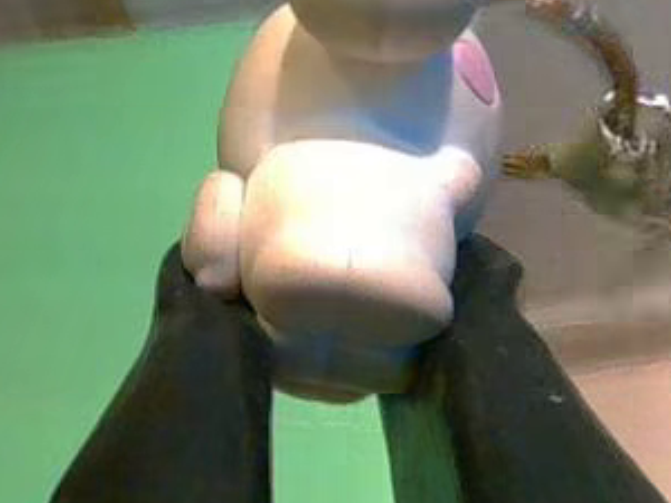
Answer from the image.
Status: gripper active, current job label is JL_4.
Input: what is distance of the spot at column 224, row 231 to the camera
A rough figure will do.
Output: 83 mm
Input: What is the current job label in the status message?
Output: The current job label is JL_4.
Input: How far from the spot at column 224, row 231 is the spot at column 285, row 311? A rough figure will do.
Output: 10 mm
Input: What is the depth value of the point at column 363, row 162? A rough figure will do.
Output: 81 mm
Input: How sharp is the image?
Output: Blurry and low quality
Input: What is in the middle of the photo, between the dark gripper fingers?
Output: A pale, rounded toy-like object
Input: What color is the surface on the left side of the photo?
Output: Green
